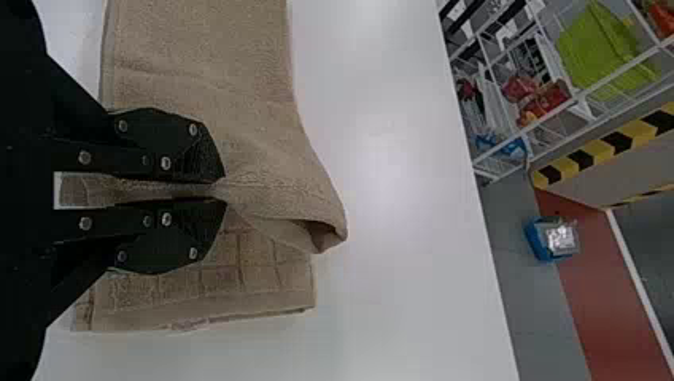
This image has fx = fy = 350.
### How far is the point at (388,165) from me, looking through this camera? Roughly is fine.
About 0.42 m from the camera.

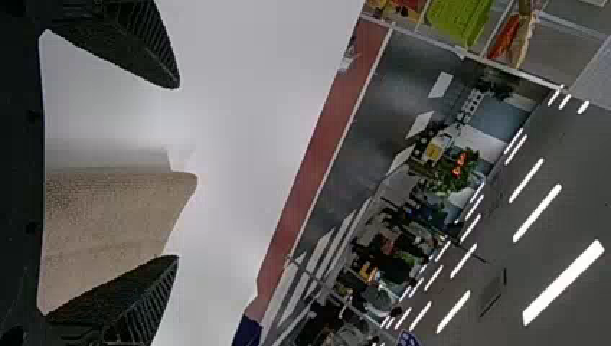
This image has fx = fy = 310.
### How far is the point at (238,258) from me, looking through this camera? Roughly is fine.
About 0.60 m from the camera.

